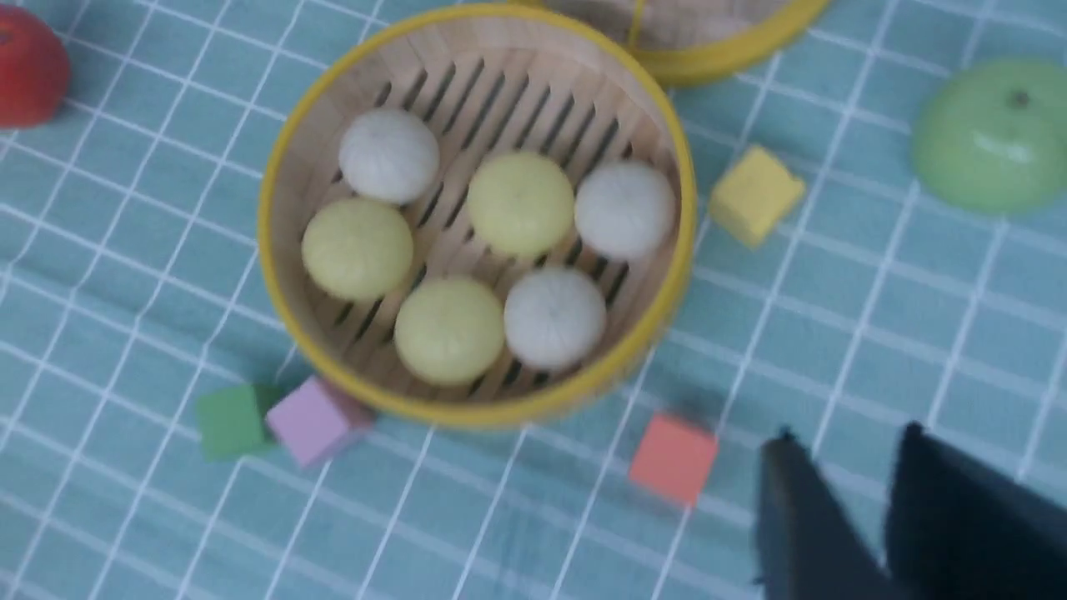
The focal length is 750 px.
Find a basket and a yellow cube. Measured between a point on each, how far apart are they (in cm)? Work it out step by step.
Basket: at (513, 77), depth ≈ 42.5 cm
Yellow cube: at (757, 192), depth ≈ 39.2 cm
Offset in the image plane ≈ 14.6 cm
Depth offset = 42.5 - 39.2 = 3.3 cm
Distance = √(offset in the image plane² + depth offset²) = √(14.6² + 3.3²) = 15.0 cm
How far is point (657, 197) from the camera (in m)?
0.38
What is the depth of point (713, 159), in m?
0.43
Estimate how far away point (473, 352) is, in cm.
37.3
